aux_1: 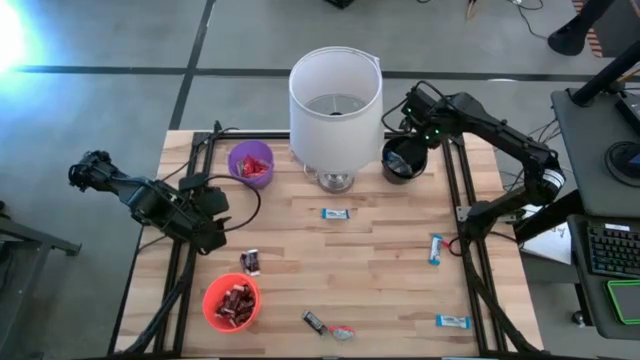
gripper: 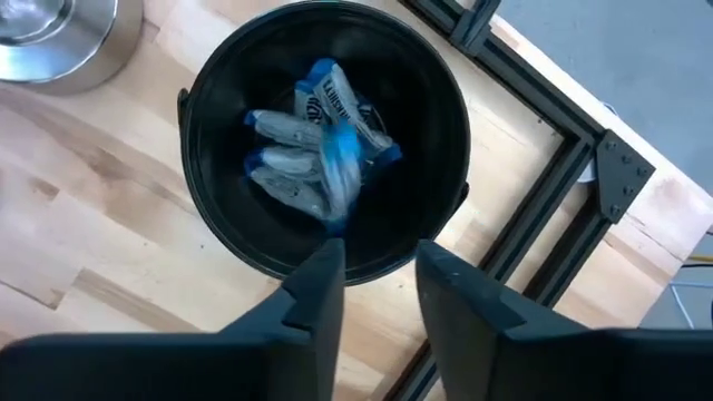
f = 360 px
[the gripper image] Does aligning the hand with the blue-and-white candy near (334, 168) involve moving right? Nope.
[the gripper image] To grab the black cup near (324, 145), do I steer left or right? Left.
